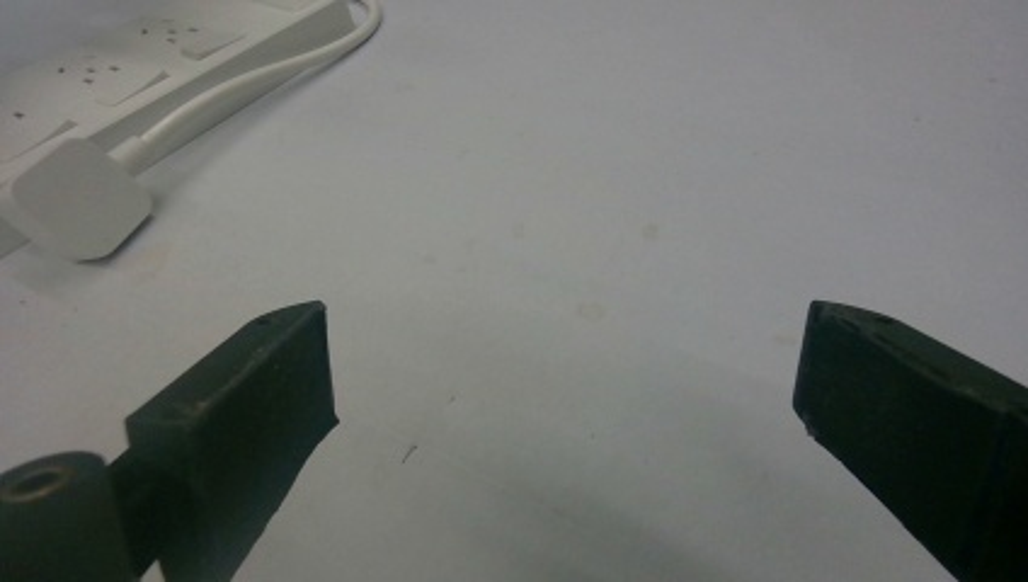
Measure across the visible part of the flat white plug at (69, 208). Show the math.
Physical size ~ 3.9 cm
Endpoints: (34, 243), (115, 163)
Size in the image = sqrt((115 - 34)**2 + (243 - 163)**2) = 114 px
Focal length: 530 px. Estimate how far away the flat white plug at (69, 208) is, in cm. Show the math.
Depth = focal length * physical size / size in the image = 530 * 3.9 / 114 = 18.1 cm
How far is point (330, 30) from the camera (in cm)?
29.5
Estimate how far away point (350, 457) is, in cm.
14.2
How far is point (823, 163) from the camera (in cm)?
20.9
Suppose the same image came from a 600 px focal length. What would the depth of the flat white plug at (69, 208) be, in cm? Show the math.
Depth = focal length * physical size / size in the image = 600 * 3.9 / 114 = 20.5 cm
